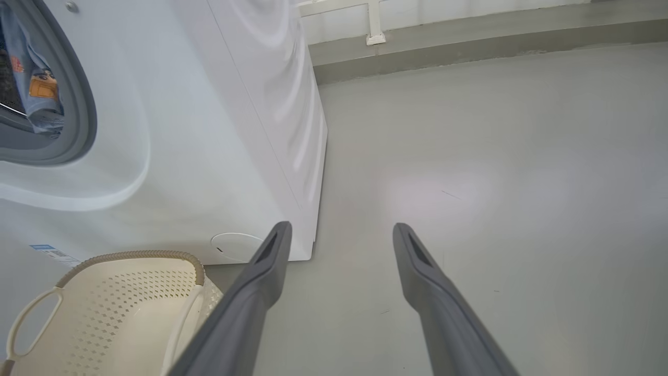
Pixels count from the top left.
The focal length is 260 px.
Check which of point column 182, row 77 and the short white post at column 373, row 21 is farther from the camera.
the short white post at column 373, row 21
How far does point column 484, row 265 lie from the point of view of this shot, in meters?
0.383 m, roughly.
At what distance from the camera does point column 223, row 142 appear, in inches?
9.8 in.
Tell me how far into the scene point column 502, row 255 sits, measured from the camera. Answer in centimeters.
It's 38.7 cm away.
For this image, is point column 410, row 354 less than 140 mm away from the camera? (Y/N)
N
